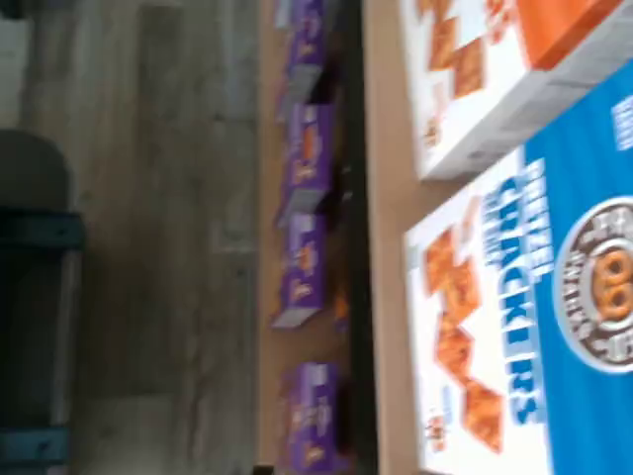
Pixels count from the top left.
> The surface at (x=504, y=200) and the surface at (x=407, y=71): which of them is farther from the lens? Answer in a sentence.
That's the surface at (x=407, y=71).
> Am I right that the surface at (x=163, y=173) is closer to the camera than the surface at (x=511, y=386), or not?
No.
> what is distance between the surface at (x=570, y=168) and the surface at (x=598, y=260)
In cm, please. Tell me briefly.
About 3.8cm.
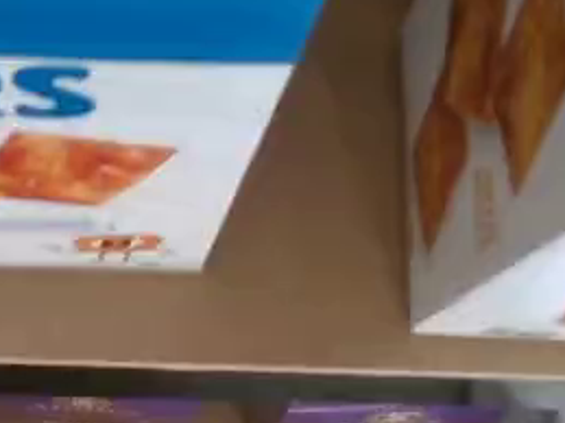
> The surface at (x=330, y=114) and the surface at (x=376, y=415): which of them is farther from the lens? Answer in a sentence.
That's the surface at (x=376, y=415).
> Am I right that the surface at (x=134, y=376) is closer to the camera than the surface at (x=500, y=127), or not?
No.
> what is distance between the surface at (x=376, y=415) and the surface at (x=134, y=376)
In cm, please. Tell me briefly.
About 47.2cm.
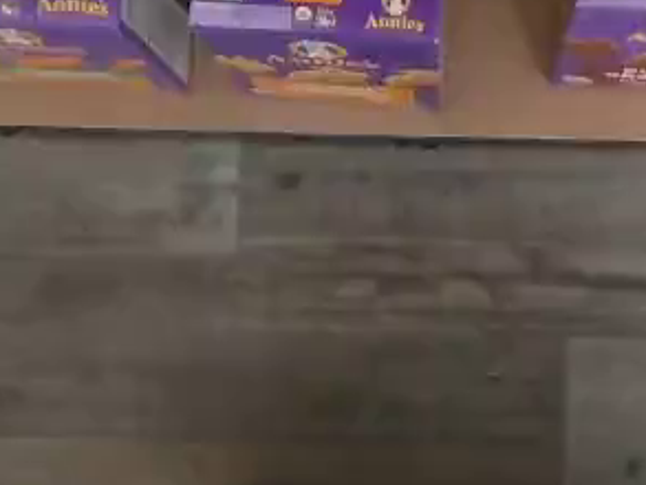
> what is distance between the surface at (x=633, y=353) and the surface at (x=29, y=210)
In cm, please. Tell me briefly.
About 46.3cm.
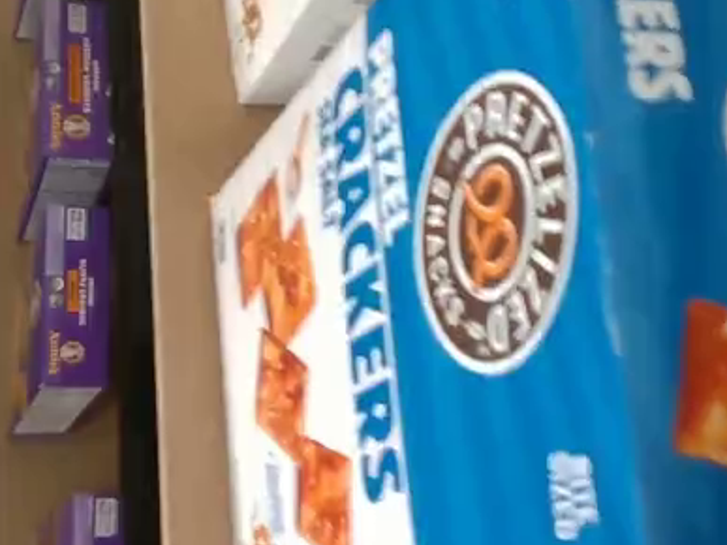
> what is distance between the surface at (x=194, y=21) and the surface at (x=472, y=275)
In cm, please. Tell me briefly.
About 22.4cm.
